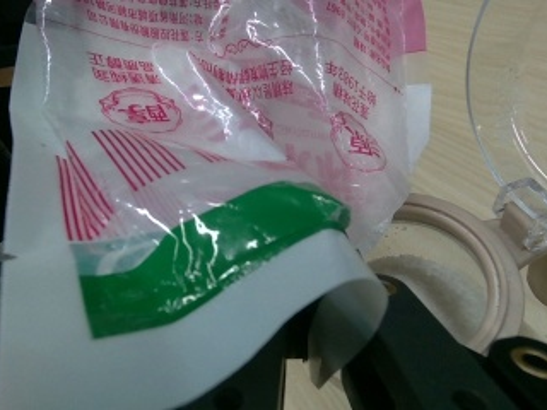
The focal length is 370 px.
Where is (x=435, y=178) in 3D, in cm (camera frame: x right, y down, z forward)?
(11.5, -1.9, 26.7)

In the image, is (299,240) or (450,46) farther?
(450,46)

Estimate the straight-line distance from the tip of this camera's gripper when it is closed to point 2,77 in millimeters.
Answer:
125

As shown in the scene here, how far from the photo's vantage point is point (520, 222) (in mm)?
126

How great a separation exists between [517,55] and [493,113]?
0.73 inches

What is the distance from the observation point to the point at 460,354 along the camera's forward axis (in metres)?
0.06

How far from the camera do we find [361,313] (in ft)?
0.22

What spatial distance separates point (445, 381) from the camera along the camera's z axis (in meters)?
0.06

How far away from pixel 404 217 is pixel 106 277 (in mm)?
125

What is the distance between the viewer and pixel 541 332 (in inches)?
7.44

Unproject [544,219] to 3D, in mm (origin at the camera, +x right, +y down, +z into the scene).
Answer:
(83, 4, 115)

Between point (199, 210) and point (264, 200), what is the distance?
1.2cm

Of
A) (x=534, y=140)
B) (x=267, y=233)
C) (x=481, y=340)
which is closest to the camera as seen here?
(x=267, y=233)

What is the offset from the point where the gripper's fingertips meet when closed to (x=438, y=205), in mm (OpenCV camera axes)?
(58, -6, 34)

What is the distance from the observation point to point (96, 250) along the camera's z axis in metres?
0.06

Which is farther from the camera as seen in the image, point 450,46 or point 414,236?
point 450,46

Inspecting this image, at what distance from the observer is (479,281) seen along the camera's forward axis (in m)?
0.13

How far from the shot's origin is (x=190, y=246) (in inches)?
2.49

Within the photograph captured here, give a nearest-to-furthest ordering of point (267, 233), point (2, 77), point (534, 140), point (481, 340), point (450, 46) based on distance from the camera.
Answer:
point (267, 233) < point (481, 340) < point (2, 77) < point (534, 140) < point (450, 46)

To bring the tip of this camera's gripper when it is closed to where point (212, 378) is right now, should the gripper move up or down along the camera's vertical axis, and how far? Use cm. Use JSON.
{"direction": "down", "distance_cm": 2.0}

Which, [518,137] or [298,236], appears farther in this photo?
[518,137]

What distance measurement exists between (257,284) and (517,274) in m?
0.10

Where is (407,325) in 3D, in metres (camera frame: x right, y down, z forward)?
(0.024, 0.022, 0.067)

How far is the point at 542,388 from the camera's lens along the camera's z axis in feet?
0.19

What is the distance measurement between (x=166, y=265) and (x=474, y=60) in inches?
4.66

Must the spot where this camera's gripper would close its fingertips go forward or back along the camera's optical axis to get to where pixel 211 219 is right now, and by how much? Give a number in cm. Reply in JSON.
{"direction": "back", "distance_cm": 4.7}

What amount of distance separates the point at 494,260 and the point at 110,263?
122 millimetres
